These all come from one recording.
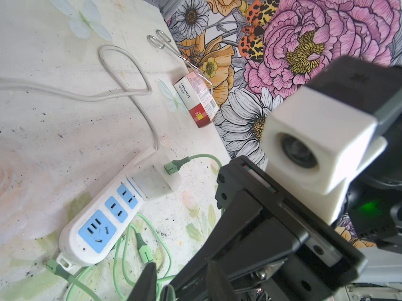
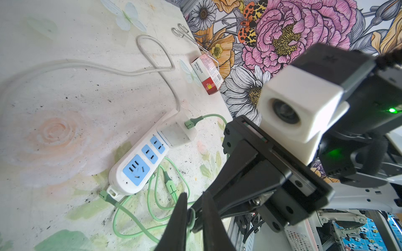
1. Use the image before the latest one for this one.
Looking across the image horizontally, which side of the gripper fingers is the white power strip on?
left
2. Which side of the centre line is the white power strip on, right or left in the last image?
left
